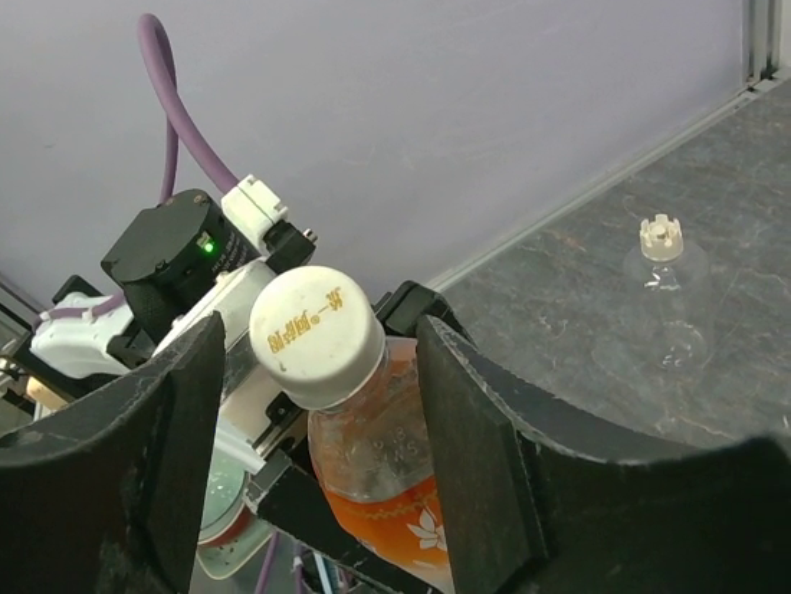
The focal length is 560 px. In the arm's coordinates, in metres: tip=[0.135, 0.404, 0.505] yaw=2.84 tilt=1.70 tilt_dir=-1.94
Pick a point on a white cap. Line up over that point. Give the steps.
White cap: pixel (317, 334)
Where the gripper would land: (321, 328)
Offset right in the image ≈ 0.006 m
Offset up in the image ≈ -0.013 m
Image right, in the arm's axes = (cos(yaw), sin(yaw)) = (cos(2.84), sin(2.84)) = (-0.955, 0.297)
Image up, in the arm's axes = (-sin(yaw), cos(yaw)) = (-0.297, -0.955)
Move = offset right × image right + offset up × image up = 0.006 × (-0.955, 0.297) + (-0.013) × (-0.297, -0.955) = (-0.002, 0.014) m
Target = tip + move = (0.135, 0.404) + (-0.002, 0.014) = (0.133, 0.418) m
Distance to move = √((-0.002)² + 0.014²) = 0.014 m
Lined up before moving (within 0.02 m)? 0.014 < 0.02, so yes
